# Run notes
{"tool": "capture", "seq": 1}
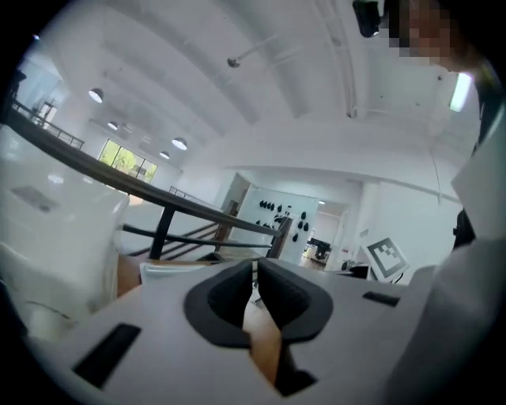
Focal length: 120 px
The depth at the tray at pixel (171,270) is 0.4 m.
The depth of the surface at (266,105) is 2.5 m.
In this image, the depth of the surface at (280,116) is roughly 2.7 m.
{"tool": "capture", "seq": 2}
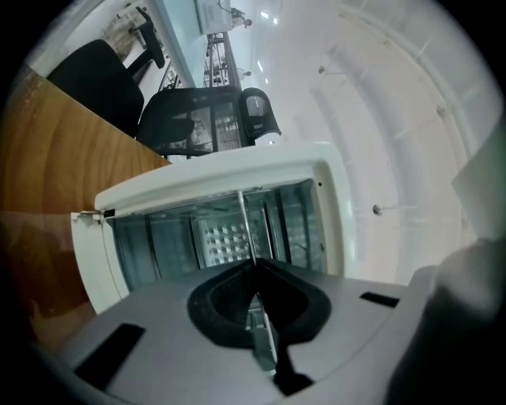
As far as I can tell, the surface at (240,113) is 0.5 m from the camera.
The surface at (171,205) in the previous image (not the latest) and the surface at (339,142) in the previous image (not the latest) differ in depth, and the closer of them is the surface at (171,205) in the previous image (not the latest).
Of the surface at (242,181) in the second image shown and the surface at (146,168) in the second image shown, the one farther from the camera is the surface at (146,168) in the second image shown.
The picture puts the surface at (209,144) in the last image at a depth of 0.5 m.
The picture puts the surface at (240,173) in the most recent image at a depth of 0.1 m.
